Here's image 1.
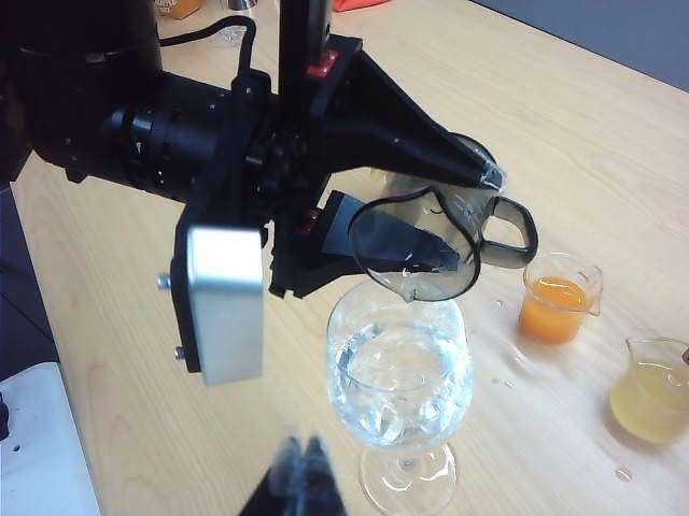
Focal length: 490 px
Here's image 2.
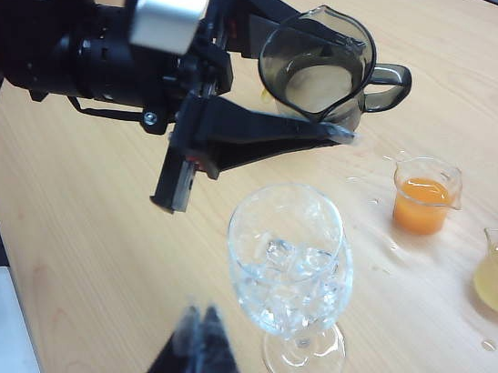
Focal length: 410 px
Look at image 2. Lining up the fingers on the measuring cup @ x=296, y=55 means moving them 3.5 centimetres to the right and 0.9 centimetres up.
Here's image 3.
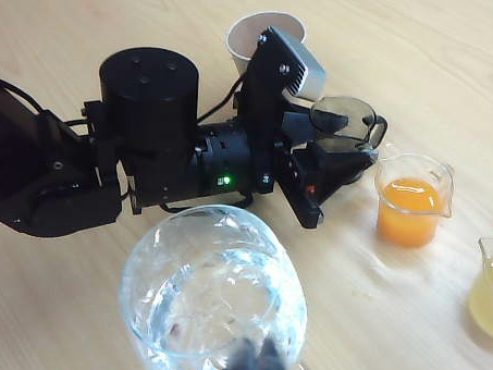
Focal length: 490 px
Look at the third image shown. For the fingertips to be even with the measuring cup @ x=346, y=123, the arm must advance 32.5 centimetres.
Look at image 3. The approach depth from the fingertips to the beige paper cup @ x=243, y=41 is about 40.0 centimetres.
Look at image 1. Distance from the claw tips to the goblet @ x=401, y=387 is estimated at 15.2 centimetres.
